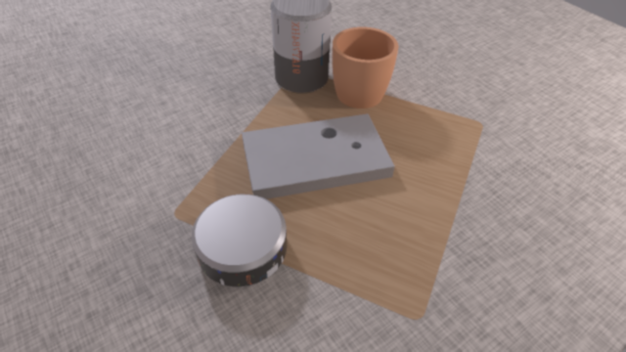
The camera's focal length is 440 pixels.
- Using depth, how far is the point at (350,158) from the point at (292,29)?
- ~16.9 centimeters
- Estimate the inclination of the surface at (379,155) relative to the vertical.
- ~90°
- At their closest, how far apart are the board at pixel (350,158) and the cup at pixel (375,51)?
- ~2.6 centimeters
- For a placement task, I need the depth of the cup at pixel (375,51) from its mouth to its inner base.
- ~7.2 centimeters
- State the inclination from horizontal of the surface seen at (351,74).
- ~87°
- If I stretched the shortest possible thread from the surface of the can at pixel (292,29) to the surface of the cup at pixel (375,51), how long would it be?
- ~0.8 centimeters
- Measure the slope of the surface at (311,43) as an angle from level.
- ~90°
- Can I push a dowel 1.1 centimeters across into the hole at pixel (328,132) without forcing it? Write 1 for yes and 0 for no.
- 1
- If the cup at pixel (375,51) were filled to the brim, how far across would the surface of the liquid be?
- ~7.0 centimeters
